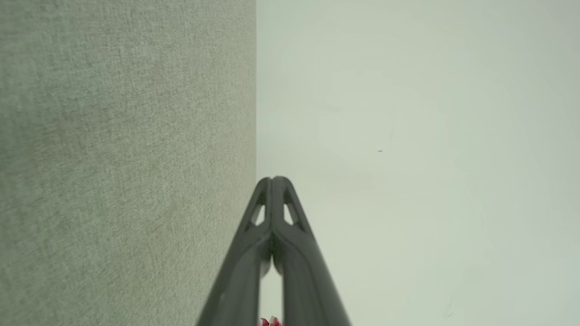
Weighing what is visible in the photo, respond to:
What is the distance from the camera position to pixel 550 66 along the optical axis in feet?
1.166

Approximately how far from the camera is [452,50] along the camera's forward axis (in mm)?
368

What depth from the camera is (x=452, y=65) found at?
37.1cm

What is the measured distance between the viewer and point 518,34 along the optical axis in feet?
1.158

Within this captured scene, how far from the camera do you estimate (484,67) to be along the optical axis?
0.365 metres

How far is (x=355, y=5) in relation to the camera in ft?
1.290

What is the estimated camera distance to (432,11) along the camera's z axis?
1.224 feet

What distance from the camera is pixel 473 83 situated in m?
0.371
